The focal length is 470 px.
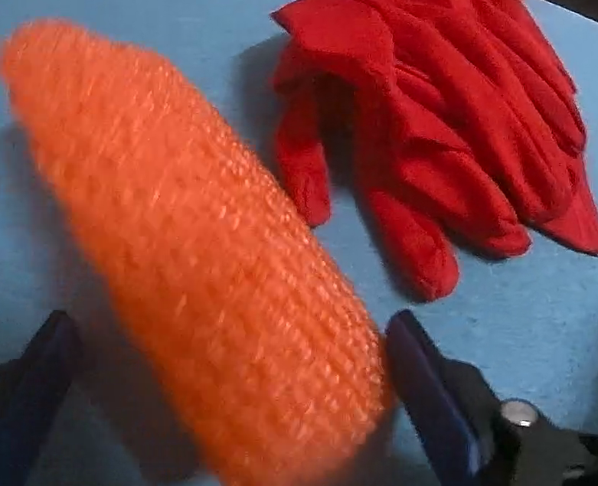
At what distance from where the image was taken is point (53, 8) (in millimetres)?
201

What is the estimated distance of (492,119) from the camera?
5.68 inches

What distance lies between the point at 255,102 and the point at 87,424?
0.429ft

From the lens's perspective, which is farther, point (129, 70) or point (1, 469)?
point (129, 70)

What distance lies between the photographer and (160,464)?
102 mm

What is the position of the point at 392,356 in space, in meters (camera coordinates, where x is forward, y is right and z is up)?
(0.110, 0.023, -0.027)

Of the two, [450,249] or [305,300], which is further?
[450,249]

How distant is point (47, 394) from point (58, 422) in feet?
0.082

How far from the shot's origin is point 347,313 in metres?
0.108

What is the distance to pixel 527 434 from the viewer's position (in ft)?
0.233

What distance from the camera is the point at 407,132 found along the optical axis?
129 mm

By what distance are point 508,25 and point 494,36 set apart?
1.0cm

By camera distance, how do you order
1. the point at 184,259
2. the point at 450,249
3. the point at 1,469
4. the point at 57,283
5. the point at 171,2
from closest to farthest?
1. the point at 1,469
2. the point at 184,259
3. the point at 57,283
4. the point at 450,249
5. the point at 171,2

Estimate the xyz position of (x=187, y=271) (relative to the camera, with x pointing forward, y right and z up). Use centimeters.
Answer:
(9.4, -2.3, -0.6)

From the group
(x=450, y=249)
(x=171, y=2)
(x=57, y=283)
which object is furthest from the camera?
(x=171, y=2)

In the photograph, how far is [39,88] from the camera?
100mm

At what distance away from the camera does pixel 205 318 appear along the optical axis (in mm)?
93

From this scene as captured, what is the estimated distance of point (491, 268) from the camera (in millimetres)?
152

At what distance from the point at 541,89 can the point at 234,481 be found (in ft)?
0.542

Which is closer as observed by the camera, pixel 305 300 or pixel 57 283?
pixel 305 300

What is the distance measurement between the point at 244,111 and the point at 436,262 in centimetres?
9.1

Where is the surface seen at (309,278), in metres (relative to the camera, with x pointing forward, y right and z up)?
(0.104, 0.002, -0.008)

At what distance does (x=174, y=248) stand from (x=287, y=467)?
0.051 metres
